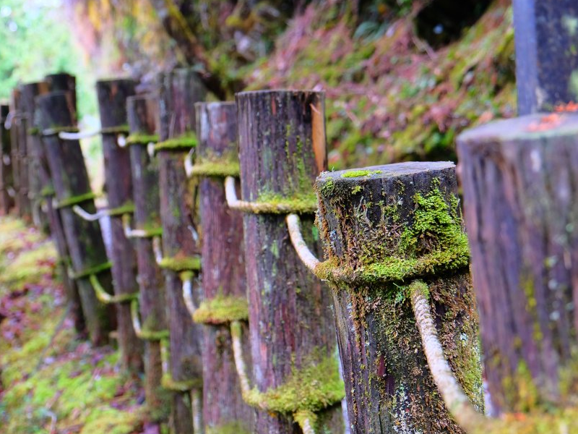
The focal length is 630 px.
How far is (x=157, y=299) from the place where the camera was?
346 cm

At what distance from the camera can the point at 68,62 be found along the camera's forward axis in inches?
563

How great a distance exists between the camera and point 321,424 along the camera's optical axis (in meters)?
1.83

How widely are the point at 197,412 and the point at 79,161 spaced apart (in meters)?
2.38

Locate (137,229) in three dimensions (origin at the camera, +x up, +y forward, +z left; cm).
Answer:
(-7, 345, 82)

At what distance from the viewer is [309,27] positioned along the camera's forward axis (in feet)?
22.8

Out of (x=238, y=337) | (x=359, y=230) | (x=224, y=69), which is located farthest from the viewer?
(x=224, y=69)

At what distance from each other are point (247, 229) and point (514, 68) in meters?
2.90

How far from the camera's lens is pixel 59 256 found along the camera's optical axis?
5.03 m

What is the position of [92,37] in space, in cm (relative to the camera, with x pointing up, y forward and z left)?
(280, 986, 307)

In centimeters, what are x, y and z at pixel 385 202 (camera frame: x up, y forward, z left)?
(3, 123, -19)

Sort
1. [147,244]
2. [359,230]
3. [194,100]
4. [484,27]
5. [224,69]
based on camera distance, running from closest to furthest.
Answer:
[359,230], [194,100], [147,244], [484,27], [224,69]

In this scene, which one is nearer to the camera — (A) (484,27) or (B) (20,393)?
(B) (20,393)

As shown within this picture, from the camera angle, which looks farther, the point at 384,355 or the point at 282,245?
the point at 282,245

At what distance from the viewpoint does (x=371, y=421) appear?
130 cm

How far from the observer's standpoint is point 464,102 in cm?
439

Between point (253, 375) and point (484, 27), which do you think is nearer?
point (253, 375)

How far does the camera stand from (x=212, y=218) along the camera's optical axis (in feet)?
7.51

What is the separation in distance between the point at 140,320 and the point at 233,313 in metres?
1.89

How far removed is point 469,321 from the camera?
1311 mm

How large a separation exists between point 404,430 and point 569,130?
2.86ft

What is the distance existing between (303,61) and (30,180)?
3.00 m

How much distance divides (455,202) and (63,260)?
421 centimetres
